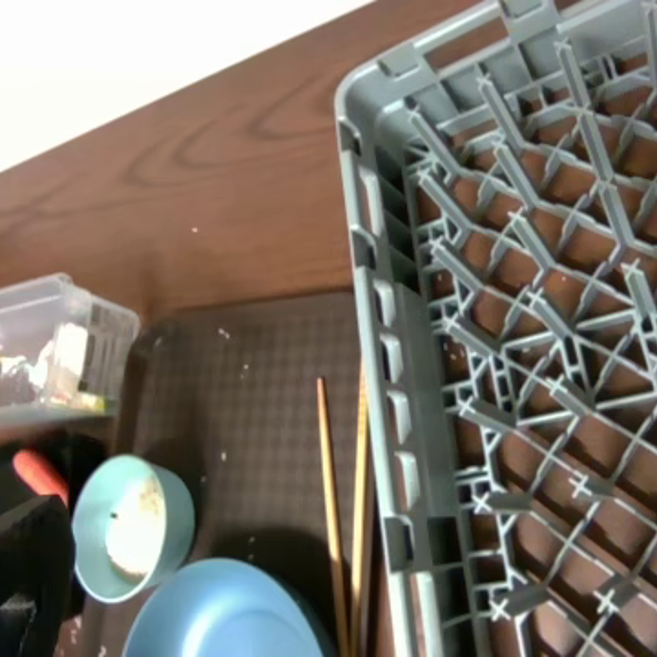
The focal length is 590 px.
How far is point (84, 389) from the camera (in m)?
0.570
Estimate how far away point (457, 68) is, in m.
0.448
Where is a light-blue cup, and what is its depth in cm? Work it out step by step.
Pixel: (125, 471)
Opposite edges: (134, 457), (134, 594)
Apparent size = 594 − 457 = 137 px
Physical size ≈ 12.0 cm
Distance from the camera = focal length × physical size ÷ apparent size = 590 × 12.0 ÷ 137 = 51.7 cm
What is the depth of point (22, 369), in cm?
71.7
